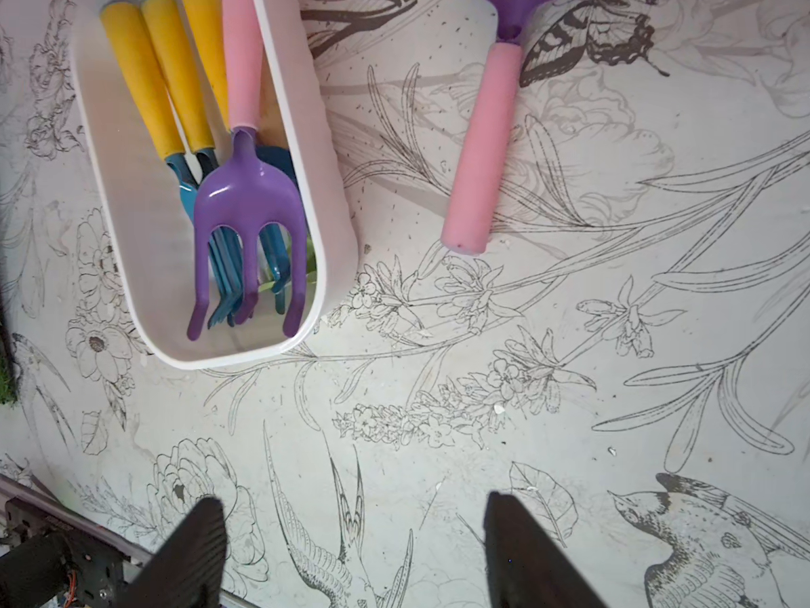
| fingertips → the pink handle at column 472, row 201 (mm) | 178 |
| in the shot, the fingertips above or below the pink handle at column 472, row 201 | below |
